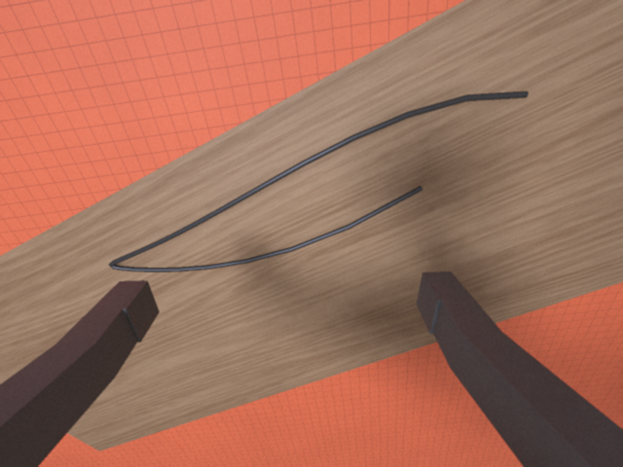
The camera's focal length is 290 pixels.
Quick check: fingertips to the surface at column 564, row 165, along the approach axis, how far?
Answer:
0.080 meters
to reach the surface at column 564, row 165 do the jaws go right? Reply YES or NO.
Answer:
YES
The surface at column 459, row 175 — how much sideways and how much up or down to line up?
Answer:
0.095 meters to the right; 0.018 meters up
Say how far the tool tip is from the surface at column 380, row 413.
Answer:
0.253 meters
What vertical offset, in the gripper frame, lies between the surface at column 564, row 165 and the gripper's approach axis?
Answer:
0.023 meters up
